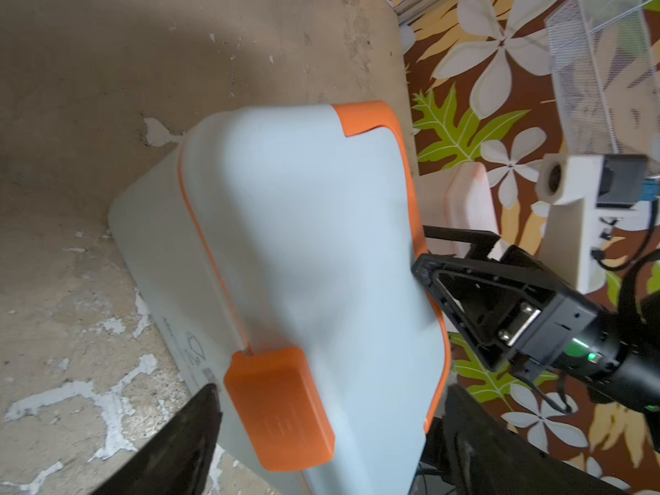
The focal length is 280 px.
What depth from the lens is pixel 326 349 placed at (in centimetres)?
11.9

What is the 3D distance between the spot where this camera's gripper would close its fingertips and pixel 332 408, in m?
0.028

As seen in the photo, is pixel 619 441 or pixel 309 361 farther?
pixel 619 441

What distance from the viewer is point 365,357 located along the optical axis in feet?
0.453

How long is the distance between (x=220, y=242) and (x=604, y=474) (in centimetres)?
83.5

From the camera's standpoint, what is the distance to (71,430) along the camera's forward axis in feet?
0.554

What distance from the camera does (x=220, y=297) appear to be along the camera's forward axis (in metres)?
0.115

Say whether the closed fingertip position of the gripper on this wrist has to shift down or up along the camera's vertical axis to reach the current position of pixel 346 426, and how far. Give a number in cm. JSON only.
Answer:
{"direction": "down", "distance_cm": 2.6}

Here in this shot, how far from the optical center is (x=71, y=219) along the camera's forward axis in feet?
0.576

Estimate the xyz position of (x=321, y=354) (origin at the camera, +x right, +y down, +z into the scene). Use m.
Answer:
(-0.003, 0.042, 0.117)

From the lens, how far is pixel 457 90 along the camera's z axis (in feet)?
2.046

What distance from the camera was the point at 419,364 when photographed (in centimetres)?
18.4

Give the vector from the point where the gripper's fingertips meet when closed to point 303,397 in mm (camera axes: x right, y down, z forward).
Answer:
(-12, 5, 13)

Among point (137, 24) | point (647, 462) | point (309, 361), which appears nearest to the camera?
point (309, 361)

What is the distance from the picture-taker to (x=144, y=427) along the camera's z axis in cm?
19.7

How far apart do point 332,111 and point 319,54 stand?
0.315 m

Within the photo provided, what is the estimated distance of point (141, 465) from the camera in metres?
0.063

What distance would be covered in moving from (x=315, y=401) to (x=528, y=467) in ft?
0.235

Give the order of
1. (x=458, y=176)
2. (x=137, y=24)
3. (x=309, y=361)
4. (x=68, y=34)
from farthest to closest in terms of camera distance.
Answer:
(x=458, y=176), (x=137, y=24), (x=68, y=34), (x=309, y=361)

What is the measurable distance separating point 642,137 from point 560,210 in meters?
0.468

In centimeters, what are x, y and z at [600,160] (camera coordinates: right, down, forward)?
(16.5, -5.0, 16.6)

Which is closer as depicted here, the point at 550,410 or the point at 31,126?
the point at 31,126

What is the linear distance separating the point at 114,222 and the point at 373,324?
0.570ft

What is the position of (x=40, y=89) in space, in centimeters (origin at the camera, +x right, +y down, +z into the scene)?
(-17.6, -9.0, 16.9)

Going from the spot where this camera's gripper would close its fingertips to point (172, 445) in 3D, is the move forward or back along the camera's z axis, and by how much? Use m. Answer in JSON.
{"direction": "back", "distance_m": 0.027}

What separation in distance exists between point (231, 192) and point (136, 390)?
17.9 cm

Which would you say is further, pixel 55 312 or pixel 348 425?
pixel 55 312
